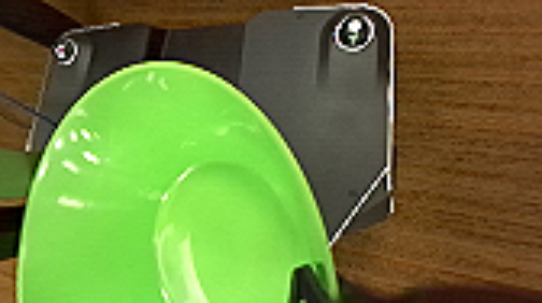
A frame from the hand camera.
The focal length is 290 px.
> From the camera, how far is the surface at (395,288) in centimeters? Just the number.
60.7
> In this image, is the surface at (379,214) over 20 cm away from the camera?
Yes.
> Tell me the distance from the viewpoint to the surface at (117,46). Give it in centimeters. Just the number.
55.3
